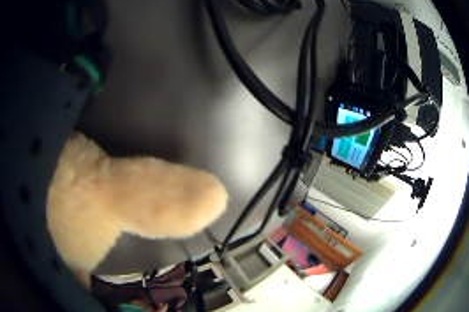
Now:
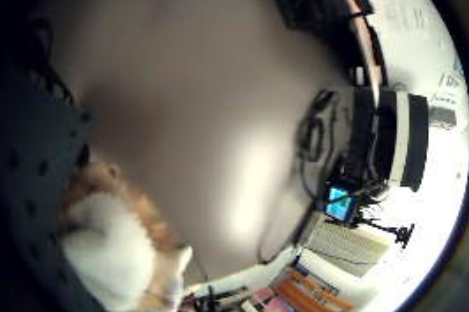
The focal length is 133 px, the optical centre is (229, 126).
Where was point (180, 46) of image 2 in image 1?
out of view
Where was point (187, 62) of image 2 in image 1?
out of view
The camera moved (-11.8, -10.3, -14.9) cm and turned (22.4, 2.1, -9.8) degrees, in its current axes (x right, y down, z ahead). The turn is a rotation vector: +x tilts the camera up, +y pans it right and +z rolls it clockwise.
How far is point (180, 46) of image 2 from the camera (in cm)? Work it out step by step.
In image 1: out of view, so can't triangulate
Depth ≈ 12.1 cm
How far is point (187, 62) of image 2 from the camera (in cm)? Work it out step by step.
In image 1: out of view, so can't triangulate
Depth ≈ 12.6 cm
